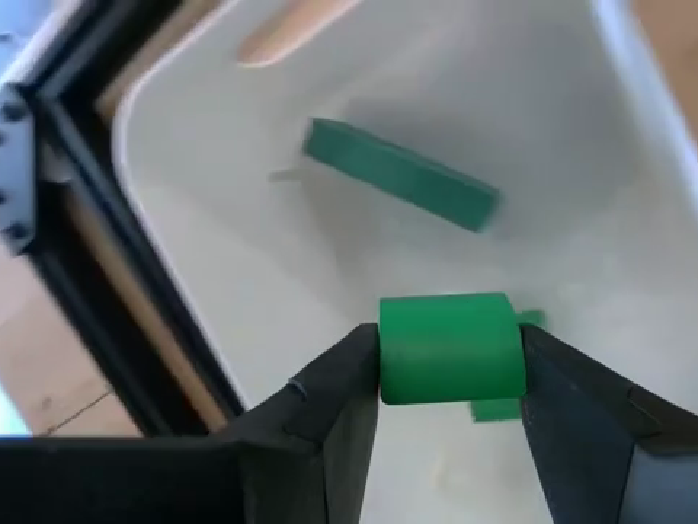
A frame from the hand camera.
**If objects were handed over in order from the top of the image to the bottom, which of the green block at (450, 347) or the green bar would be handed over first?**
The green bar

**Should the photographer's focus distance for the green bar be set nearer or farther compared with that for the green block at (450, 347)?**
Farther

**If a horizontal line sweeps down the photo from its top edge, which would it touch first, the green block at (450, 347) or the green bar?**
The green bar

